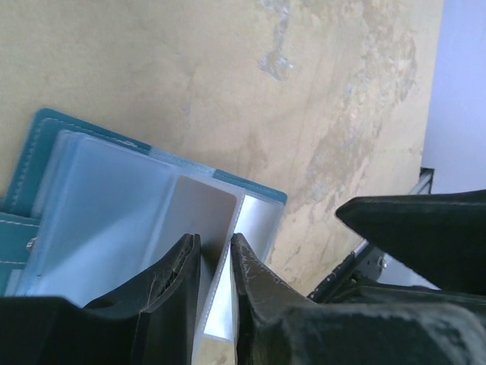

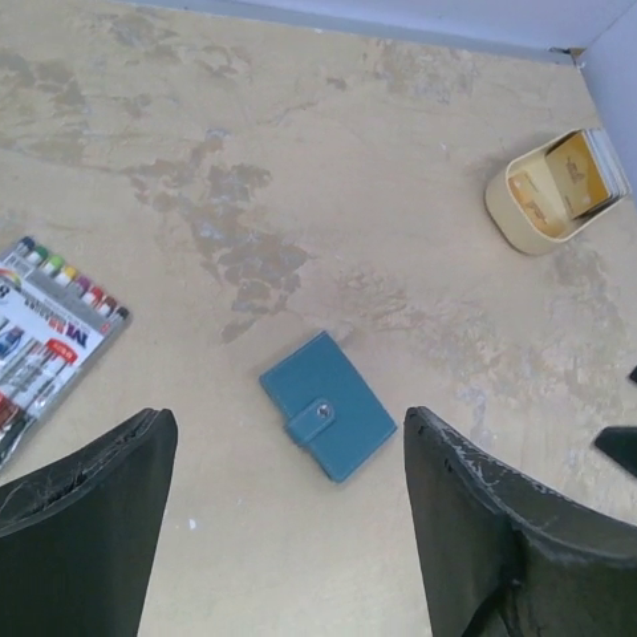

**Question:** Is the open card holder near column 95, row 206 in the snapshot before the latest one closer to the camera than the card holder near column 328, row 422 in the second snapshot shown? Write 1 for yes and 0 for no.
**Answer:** 1

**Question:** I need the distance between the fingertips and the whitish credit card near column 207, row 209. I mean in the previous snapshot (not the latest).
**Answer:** 0.6 inches

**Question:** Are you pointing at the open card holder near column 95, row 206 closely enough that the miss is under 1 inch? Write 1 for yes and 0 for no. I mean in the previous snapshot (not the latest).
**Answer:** 0

